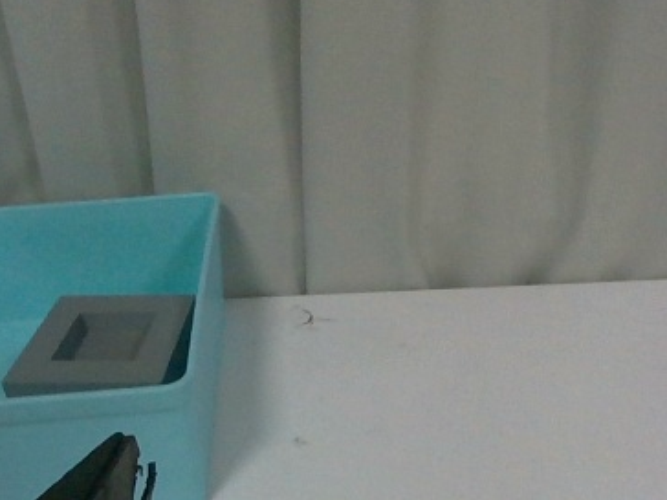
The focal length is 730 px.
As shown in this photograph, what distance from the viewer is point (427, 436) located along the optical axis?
0.467 metres

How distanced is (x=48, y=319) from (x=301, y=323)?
0.200 m

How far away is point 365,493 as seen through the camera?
1.405 feet

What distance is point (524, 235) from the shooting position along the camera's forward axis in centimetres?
60.2

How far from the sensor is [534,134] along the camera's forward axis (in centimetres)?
55.1

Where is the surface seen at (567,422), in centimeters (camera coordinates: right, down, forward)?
(15.4, 11.4, 47.5)

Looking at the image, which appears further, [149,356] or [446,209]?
[446,209]

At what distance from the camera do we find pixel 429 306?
1.960 ft

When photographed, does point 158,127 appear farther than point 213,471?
Yes

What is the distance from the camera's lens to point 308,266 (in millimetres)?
609

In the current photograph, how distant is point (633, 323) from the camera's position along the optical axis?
56.8cm

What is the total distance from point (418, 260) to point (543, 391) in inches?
6.16

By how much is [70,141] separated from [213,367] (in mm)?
203

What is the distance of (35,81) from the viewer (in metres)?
0.516

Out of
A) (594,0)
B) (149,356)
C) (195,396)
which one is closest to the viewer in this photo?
(195,396)

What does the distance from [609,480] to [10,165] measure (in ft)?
1.572

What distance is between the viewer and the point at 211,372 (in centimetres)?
46.8

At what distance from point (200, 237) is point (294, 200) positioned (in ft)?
0.257

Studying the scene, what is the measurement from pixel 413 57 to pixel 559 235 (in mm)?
206

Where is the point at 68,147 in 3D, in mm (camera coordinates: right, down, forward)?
(-195, -76, 544)

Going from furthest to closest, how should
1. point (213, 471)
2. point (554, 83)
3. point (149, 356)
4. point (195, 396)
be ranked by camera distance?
1. point (554, 83)
2. point (213, 471)
3. point (149, 356)
4. point (195, 396)

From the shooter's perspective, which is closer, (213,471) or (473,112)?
(213,471)

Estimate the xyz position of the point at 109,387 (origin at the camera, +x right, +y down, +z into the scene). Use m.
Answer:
(-0.121, 0.075, 0.394)
